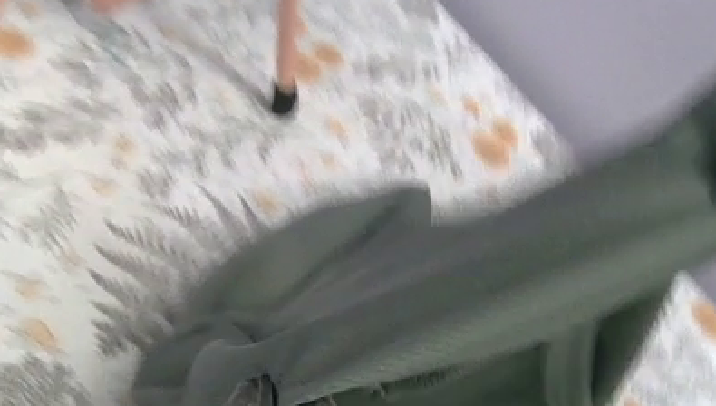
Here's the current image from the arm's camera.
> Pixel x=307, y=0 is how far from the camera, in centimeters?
70.5cm
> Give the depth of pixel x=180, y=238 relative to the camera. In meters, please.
0.454m
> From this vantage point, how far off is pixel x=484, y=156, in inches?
26.7in
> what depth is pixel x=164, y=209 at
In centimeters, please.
46.3cm
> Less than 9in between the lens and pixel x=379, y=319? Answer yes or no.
yes
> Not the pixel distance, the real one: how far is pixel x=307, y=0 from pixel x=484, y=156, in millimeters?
206mm
